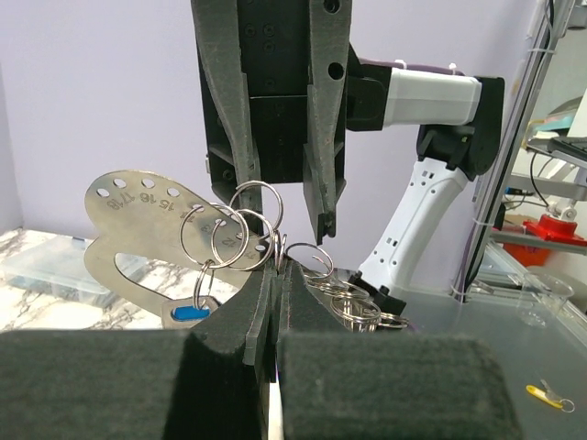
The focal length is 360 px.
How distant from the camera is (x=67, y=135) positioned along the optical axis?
77.4 cm

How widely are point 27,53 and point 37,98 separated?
3.36 inches

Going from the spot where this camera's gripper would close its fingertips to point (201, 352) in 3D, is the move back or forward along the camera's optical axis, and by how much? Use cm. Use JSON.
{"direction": "back", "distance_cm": 11.1}

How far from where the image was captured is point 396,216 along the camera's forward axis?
505mm

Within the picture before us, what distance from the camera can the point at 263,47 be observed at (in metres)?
0.180

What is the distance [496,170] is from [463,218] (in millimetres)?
120

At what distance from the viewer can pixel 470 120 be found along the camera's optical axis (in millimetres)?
438

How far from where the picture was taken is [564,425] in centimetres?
50.8

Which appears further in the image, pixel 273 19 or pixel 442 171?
pixel 442 171

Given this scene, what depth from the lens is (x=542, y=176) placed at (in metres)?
0.758

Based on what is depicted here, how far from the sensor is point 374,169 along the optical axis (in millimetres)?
758

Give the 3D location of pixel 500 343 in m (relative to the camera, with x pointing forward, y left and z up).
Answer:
(0.671, -0.384, -0.224)

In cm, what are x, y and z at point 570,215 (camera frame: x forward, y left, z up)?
(123.7, -95.5, 3.0)

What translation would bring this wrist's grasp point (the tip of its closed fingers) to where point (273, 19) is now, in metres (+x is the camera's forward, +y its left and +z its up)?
(0.026, 0.004, 0.119)

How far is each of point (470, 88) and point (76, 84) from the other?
74.4 cm

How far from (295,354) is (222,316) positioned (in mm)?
57

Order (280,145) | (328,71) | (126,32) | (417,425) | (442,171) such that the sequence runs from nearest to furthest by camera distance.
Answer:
1. (417,425)
2. (328,71)
3. (280,145)
4. (442,171)
5. (126,32)

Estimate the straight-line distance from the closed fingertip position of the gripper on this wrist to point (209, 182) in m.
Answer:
0.694

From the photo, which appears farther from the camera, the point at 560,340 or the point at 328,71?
the point at 560,340

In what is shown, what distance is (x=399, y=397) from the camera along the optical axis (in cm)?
3.0

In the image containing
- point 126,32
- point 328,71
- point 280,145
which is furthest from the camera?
point 126,32

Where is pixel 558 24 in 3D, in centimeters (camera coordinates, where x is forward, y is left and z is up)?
(60.4, -44.3, 33.9)

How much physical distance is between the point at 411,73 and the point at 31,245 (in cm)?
82.3

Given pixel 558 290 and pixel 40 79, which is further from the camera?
pixel 558 290

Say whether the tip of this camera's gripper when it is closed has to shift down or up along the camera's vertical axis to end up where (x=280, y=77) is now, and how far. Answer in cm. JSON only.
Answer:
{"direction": "up", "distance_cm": 9.5}

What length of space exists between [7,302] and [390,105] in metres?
0.661

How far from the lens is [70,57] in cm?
71.8
